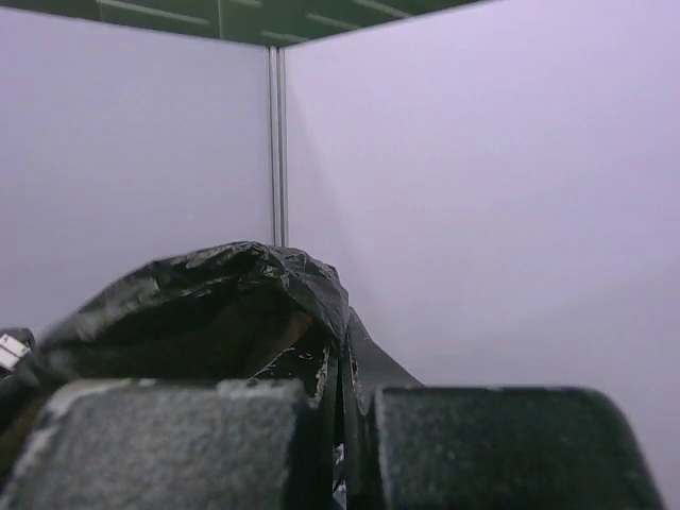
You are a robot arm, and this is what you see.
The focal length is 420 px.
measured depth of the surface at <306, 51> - 0.85 metres
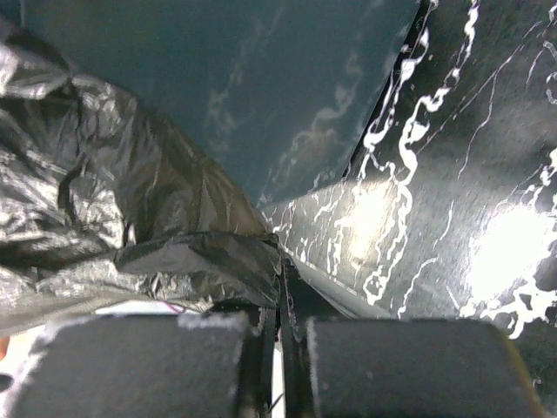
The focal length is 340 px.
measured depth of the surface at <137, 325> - 0.03 metres
